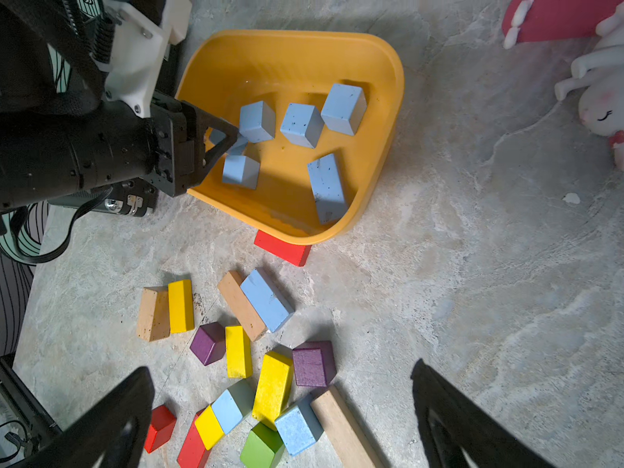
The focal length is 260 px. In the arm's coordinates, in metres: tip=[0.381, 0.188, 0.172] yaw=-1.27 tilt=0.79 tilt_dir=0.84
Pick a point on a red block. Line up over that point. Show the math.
Red block: pixel (282, 251)
Going straight down, the gripper lands at: (361, 324)
Gap right in the image ≈ -0.074 m
Gap up in the image ≈ 0.064 m
Image right, in the arm's axes = (cos(yaw), sin(yaw)) = (cos(-1.27), sin(-1.27)) = (0.296, -0.955)
Image up, in the arm's axes = (-sin(yaw), cos(yaw)) = (0.955, 0.296)
Move = gap right × image right + gap up × image up = -0.074 × (0.296, -0.955) + 0.064 × (0.955, 0.296) = (0.039, 0.090) m
Goal = tip + move = (0.381, 0.188) + (0.039, 0.090) = (0.420, 0.278) m
Length of the move = √(0.039² + 0.090²) = 0.098 m
Lined up already (within 0.02 m)? 0.098 ≥ 0.02, so no
